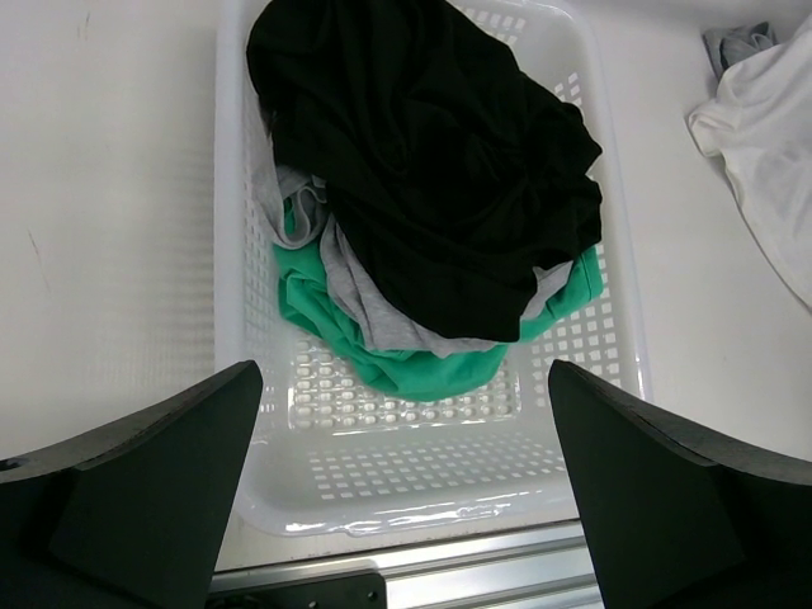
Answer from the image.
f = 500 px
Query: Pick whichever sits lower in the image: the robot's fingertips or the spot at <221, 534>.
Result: the spot at <221, 534>
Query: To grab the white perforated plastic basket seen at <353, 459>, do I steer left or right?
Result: left
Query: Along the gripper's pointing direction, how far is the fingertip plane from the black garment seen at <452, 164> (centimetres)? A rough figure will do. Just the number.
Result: 16
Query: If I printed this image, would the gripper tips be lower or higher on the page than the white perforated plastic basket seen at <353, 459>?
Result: higher
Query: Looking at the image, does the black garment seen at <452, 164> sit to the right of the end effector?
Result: yes
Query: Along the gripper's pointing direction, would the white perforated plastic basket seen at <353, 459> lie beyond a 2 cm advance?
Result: yes
